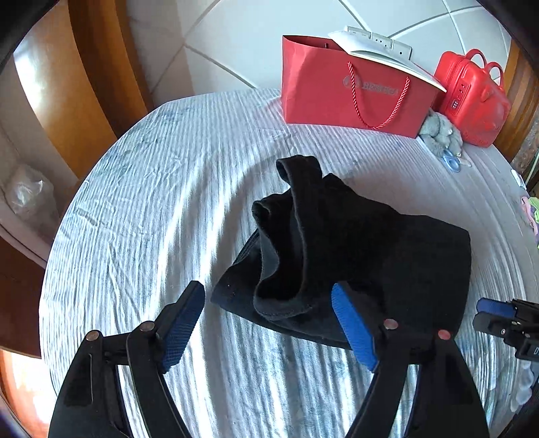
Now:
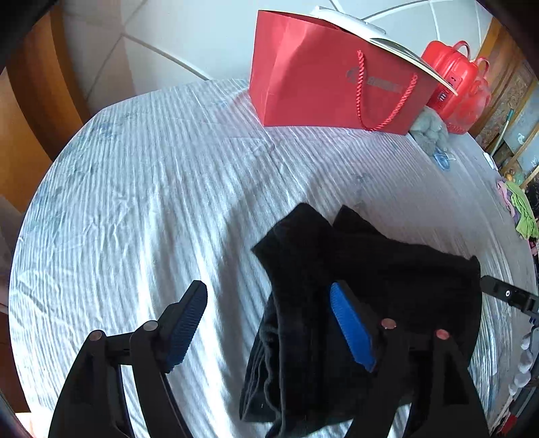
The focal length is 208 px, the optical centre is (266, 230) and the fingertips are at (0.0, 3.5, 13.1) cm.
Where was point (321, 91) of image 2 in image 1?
[328, 95]
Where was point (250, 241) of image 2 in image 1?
[257, 189]
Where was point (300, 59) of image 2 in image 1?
[305, 72]
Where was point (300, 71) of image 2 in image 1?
[307, 81]
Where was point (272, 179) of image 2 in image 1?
[282, 155]
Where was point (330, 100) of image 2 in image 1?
[336, 103]
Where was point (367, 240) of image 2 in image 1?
[341, 193]
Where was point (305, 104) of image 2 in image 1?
[316, 107]
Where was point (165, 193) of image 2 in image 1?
[208, 157]
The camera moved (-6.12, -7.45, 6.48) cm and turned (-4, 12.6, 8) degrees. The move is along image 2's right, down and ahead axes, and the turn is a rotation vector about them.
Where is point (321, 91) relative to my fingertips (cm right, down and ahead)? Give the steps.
Match in image 1: (328, 95)
Lens distortion: significant, but it mostly cancels in the depth
Without the rotation = (328, 95) rotated by (4, -12.6, -8) degrees = (262, 74)
Shift in x = 262 - 321 = -59 px
Pixels from centre = 262 - 266 = -4 px
Depth = (focal length × move right - pixels from centre × move ahead) / shift = (208 × (-6.12) - (-4) × 6.48) / (-59) = (-1272.96 - (-25.92)) / (-59) = -1247.04 / (-59) = 21.1 cm
Right of the camera ≈ 7.0 cm
Down from the camera ≈ -17.5 cm
Offset = (right, down, depth) - fingertips = (7.0, -17.5, 21.1) - (0.0, 3.5, 13.1) = (7.0, -21.0, 8.0) cm
Between the fingers? no
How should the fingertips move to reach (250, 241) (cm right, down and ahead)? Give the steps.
Match in image 1: (257, 189)
Lens distortion: small
Without the rotation = (257, 189) rotated by (4, -12.6, -8) degrees = (202, 177)
Shift in y = 177 - 241 = -64 px
Pixels from centre = 177 - 230 = -53 px
Depth = (focal length × move down - pixels from centre × move ahead) / shift = (208 × (-7.45) - (-53) × 6.48) / (-64) = (-1549.6 - (-343.44)) / (-64) = -1206.16 / (-64) = 18.8 cm
Right of the camera = (x - centre x) × depth / focal length = (250 - 266) × 18.8 / 208 = -1.4 cm
Down from the camera = (y - centre y) × depth / focal length = (241 - 230) × 18.8 / 208 = 1.0 cm
Offset = (right, down, depth) - fingertips = (-1.4, 1.0, 18.8) - (0.0, 3.5, 13.1) = (-1.4, -2.5, 5.7) cm
Between the fingers? no
